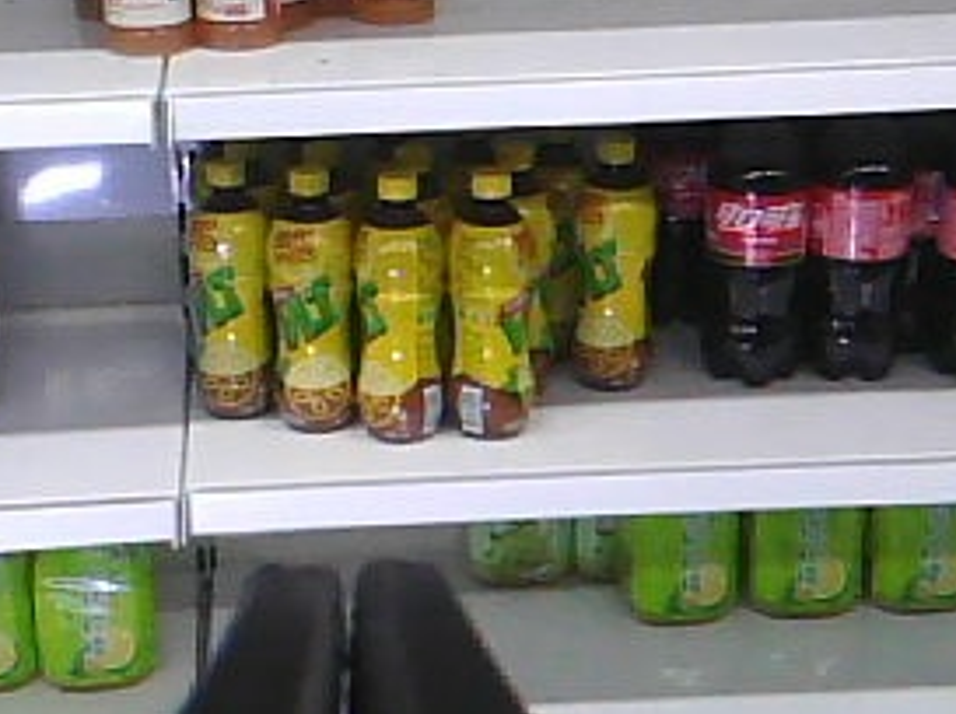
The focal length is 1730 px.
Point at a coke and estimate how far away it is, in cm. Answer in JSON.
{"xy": [758, 187], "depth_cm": 133.3}
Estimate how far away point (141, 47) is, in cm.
124.2
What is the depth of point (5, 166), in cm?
151.7
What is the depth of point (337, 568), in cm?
163.8
